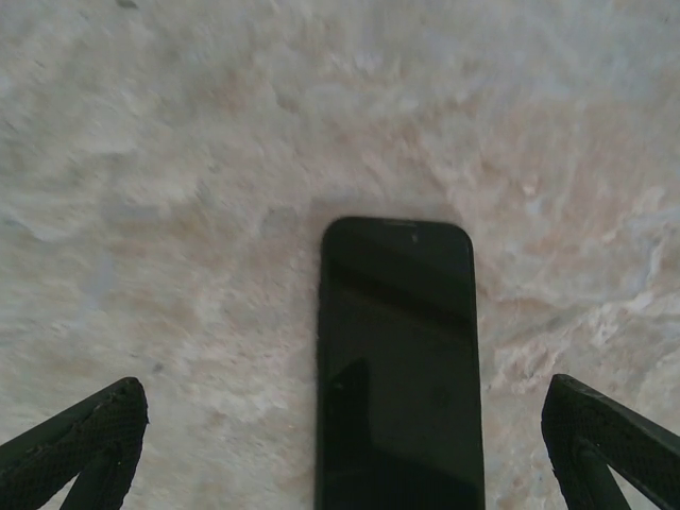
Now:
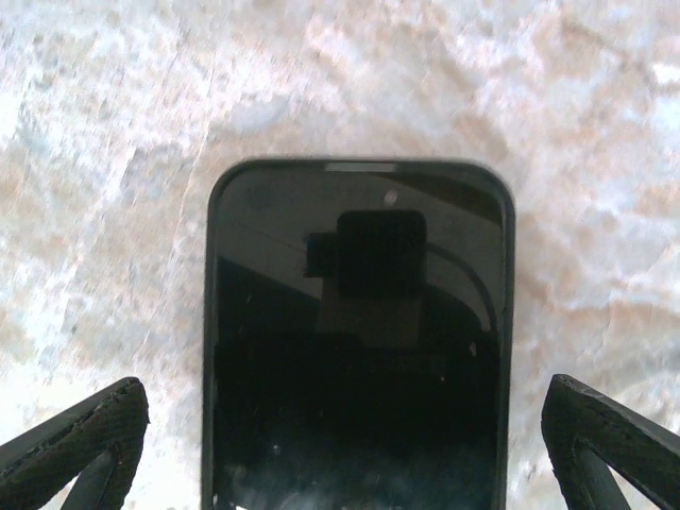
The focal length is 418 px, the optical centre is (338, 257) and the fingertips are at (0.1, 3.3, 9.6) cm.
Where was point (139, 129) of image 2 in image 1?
[271, 197]
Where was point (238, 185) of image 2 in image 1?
[338, 229]
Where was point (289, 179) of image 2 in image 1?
[364, 227]
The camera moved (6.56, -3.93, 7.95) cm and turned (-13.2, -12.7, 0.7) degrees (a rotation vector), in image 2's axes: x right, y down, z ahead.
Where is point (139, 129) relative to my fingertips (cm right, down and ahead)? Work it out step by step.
Same point in image 1: (271, 197)
Lens distortion: small
Corrected for the turn = (271, 197) rotated by (13.2, 12.7, -0.7) degrees = (362, 95)
Disparity in x = 362 - 139 = 223 px
Pixels from centre = 362 - 338 = 24 px
Depth = (focal length × move right - pixels from centre × move ahead) / disparity = (418 × 6.56 - 24 × 7.95) / 223 = (2742.08 - 190.8) / 223 = 2551.28 / 223 = 11.4 cm
Right of the camera = (x - centre x) × depth / focal length = (139 - 338) × 11.4 / 418 = -5.4 cm
Down from the camera = (y - centre y) × depth / focal length = (129 - 257) × 11.4 / 418 = -3.5 cm
Offset = (right, down, depth) - fingertips = (-5.4, -3.5, 11.4) - (0.1, 3.3, 9.6) = (-5.5, -6.8, 1.8) cm
Between the fingers? no
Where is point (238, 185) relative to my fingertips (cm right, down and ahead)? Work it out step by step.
Same point in image 1: (338, 229)
Lens distortion: small
Corrected for the turn = (338, 229) rotated by (13.2, 12.7, -0.7) degrees = (434, 126)
Disparity in x = 434 - 238 = 196 px
Pixels from centre = 434 - 338 = 96 px
Depth = (focal length × move right - pixels from centre × move ahead) / disparity = (418 × 6.56 - 96 × 7.95) / 196 = (2742.08 - 763.2) / 196 = 1978.88 / 196 = 10.1 cm
Right of the camera = (x - centre x) × depth / focal length = (238 - 338) × 10.1 / 418 = -2.4 cm
Down from the camera = (y - centre y) × depth / focal length = (185 - 257) × 10.1 / 418 = -1.7 cm
Offset = (right, down, depth) - fingertips = (-2.4, -1.7, 10.1) - (0.1, 3.3, 9.6) = (-2.5, -5.0, 0.5) cm
Between the fingers? no
